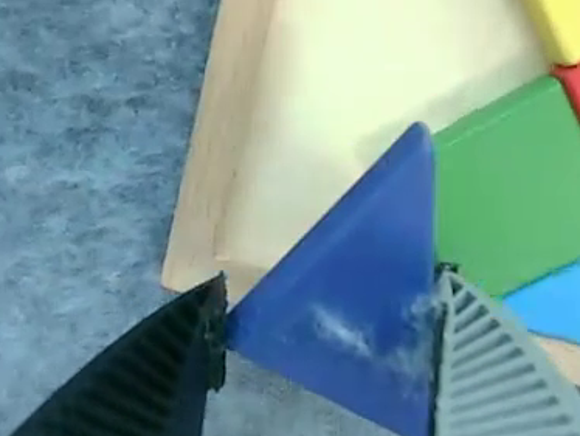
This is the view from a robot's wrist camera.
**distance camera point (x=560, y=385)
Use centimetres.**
9.6 centimetres

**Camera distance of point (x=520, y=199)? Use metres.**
0.135 metres

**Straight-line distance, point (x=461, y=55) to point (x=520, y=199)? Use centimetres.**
3.0 centimetres

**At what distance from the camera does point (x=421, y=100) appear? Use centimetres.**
13.5 centimetres

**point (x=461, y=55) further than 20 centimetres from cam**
No

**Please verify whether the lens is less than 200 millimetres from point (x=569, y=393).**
Yes

